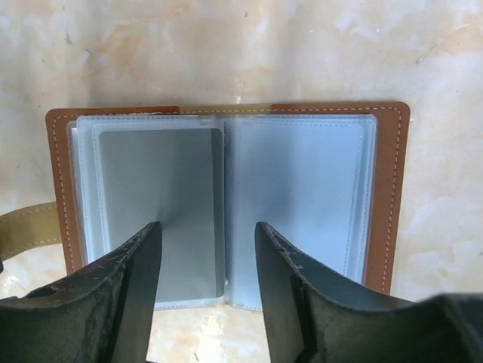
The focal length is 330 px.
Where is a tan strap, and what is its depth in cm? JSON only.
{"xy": [24, 230], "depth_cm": 14.7}
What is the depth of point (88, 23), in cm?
15.6
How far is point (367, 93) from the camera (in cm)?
14.1
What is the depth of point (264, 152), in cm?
14.6
